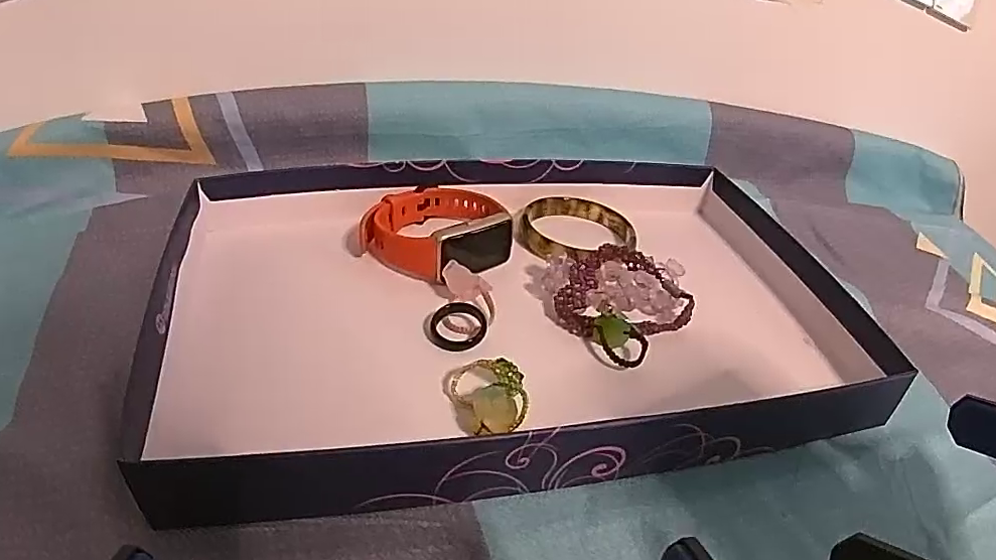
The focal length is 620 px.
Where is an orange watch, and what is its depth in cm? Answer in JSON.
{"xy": [477, 243], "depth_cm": 26.8}
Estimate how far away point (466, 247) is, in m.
0.266
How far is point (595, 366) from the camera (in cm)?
23.6
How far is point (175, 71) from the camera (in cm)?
34.3
